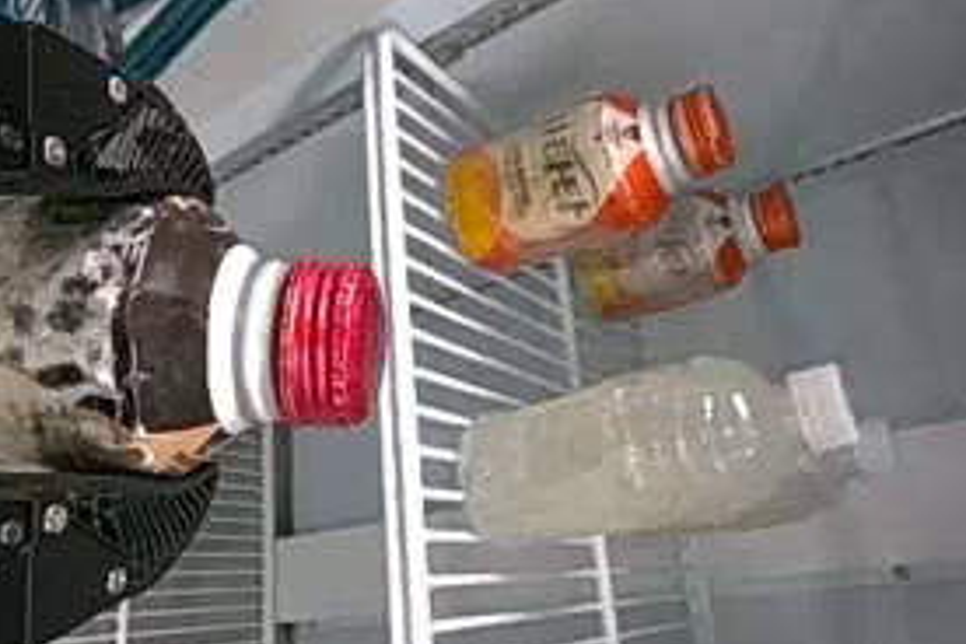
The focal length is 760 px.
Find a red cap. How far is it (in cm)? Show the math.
Location: (330, 316)
Opposite edges: (330, 264), (330, 425)
Apparent size = 425 − 264 = 161 px
Physical size ≈ 3.5 cm
Distance = focal length × physical size / apparent size = 760 × 3.5 / 161 = 16.5 cm
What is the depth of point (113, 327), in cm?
14.4
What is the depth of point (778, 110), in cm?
48.7
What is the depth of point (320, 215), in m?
0.56
